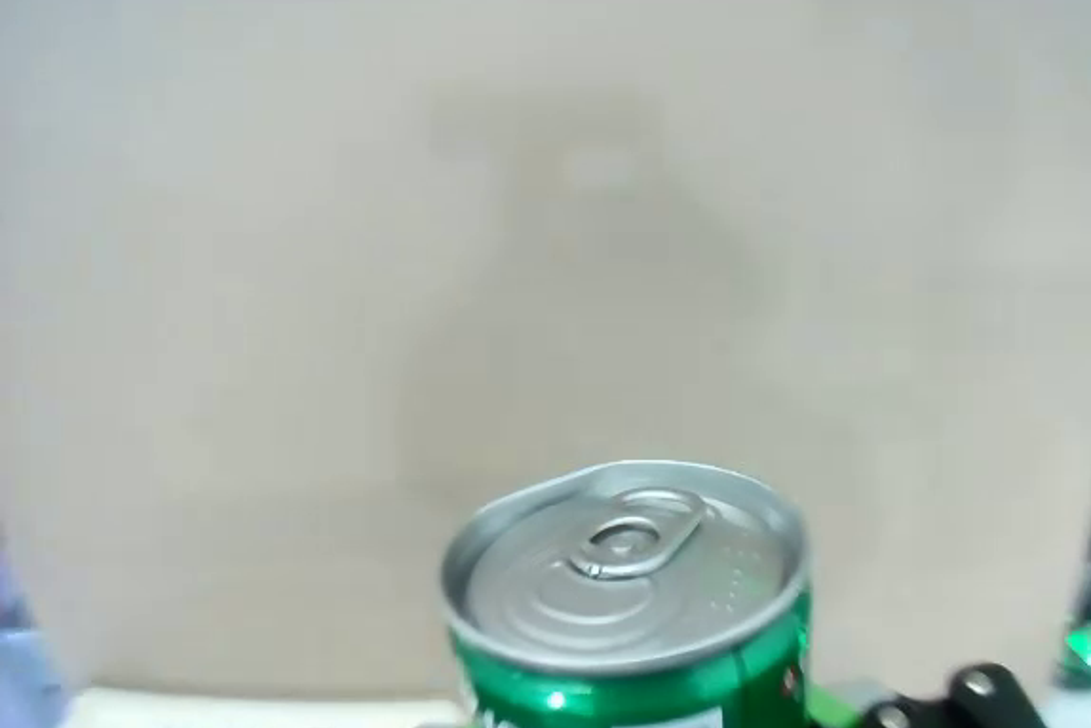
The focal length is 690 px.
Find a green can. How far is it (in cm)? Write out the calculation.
Position in the image: (631, 595)
Endpoints: (468, 673), (804, 660)
Span in pixels = sqrt((804 - 468)^2 + (673 - 660)^2) = 336 px
True span ≈ 5.5 cm
Depth = focal length * true span / span in pixels = 690 * 5.5 / 336 = 11.3 cm
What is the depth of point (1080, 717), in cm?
45.8
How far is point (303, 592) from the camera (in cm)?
29.3
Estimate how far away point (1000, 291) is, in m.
0.258
